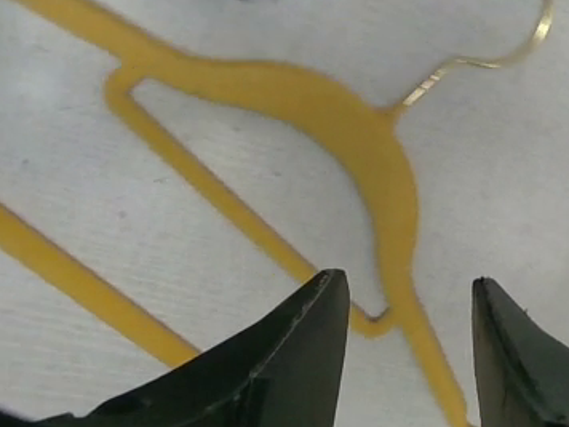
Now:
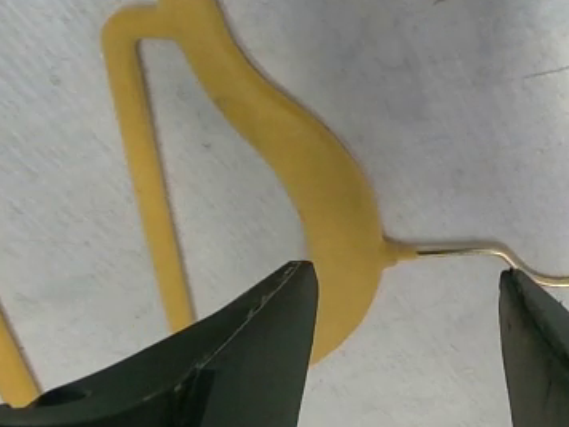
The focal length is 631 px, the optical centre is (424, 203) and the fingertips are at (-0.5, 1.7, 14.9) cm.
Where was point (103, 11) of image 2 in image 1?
[96, 87]
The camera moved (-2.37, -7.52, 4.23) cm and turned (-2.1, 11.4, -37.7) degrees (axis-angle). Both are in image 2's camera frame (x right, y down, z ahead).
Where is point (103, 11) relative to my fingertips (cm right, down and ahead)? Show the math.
Match in image 1: (96, 87)
Lens distortion: small
With the camera's turn undone = (96, 87) rotated by (2.1, -11.4, 37.7) degrees = (95, -194)
Disparity in y = -194 − 11 = -205 px
Pixels from centre = -194 − 203 = -397 px
Depth = (focal length × move down − pixels from centre × move ahead) / disparity = (631 × (-7.52) − (-397) × 4.23) / (-205) = (-4745.12 − (-1679.31)) / (-205) = -3065.81 / (-205) = 15.0 cm
Right of the camera = (x − centre x) × depth / focal length = (103 − 424) × 15.0 / 631 = -7.6 cm
Down from the camera = (y − centre y) × depth / focal length = (11 − 203) × 15.0 / 631 = -4.6 cm
Offset = (right, down, depth) − fingertips = (-7.6, -4.6, 15.0) − (-0.5, 1.7, 14.9) = (-7.1, -6.3, 0.1) cm
Between the fingers? no
